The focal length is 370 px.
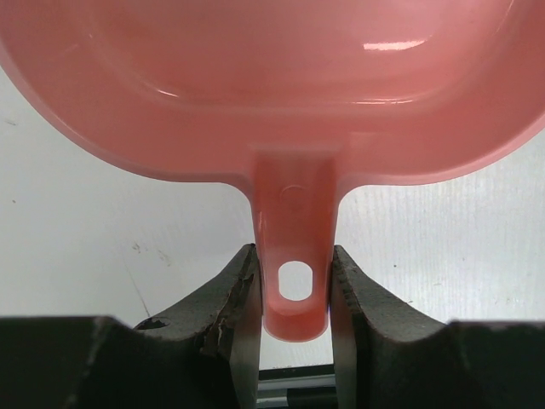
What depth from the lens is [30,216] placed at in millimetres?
267

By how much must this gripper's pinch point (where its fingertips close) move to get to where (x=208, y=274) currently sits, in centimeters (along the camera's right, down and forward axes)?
(-5.6, 3.0, 11.9)

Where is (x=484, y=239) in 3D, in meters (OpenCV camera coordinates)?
(0.138, 0.022, 0.229)

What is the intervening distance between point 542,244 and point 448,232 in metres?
0.063

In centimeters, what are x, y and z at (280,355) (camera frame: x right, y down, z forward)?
(0.7, 11.9, 28.9)

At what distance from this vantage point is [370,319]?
0.073 metres

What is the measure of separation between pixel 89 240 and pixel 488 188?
0.268 m

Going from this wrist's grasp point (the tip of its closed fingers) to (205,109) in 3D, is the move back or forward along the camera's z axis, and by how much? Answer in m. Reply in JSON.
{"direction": "back", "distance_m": 0.032}

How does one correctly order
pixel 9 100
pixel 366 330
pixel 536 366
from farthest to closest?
pixel 9 100, pixel 366 330, pixel 536 366

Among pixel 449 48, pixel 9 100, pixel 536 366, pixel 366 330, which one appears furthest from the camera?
pixel 9 100

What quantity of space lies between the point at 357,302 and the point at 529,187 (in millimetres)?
189

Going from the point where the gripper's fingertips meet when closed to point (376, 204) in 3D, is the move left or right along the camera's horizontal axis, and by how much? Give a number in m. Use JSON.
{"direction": "right", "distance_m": 0.056}

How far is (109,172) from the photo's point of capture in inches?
9.68

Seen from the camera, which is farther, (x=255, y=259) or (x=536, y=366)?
(x=255, y=259)

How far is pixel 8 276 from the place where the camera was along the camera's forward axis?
0.959ft

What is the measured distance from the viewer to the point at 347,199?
0.231m

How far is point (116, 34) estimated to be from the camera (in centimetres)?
11.3

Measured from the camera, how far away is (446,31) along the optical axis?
0.104 m

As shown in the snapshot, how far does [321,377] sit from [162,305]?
14.1 centimetres

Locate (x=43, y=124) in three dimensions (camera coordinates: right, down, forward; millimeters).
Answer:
(-141, -49, 239)

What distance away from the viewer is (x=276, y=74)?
11.4cm

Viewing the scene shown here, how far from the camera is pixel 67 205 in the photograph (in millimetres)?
260

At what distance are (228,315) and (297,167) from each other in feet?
0.141

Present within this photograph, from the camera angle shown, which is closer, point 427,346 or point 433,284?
point 427,346

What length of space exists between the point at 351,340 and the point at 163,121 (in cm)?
8.1

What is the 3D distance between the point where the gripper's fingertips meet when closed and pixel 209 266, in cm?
13.0

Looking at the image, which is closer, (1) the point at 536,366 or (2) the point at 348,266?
(1) the point at 536,366
